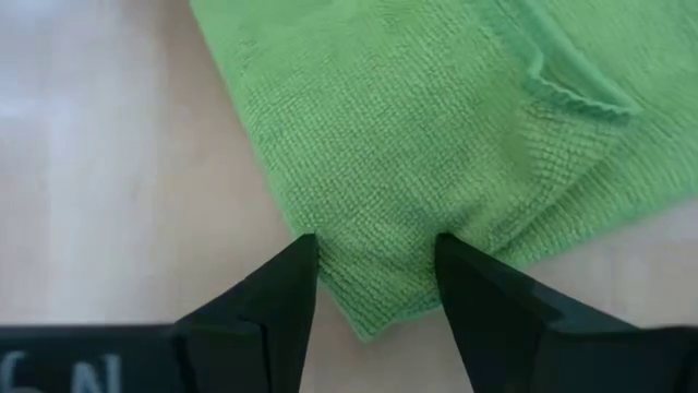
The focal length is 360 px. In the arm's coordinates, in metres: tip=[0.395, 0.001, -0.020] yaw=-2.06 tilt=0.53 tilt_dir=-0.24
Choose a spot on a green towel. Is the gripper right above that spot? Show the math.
Green towel: pixel (481, 119)
Where the gripper would land: (381, 256)
Gap right in the picture ≈ 0.032 m
Gap up in the picture ≈ 0.042 m
Picture right, in the arm's axes = (cos(yaw), sin(yaw)) = (cos(-2.06), sin(-2.06)) = (-0.470, -0.883)
Picture up, in the arm's axes = (-sin(yaw), cos(yaw)) = (0.883, -0.470)
Move = gap right * picture right + gap up * picture up = 0.032 * (-0.470, -0.883) + 0.042 * (0.883, -0.470) = (0.022, -0.048) m
New position = tip + move = (0.395, 0.001) + (0.022, -0.048) = (0.417, -0.047) m
Length of the move = sqrt(0.022^2 + (-0.048)^2) = 0.053 m
Lined up (within 0.02 m)? 0.053 >= 0.02, so no
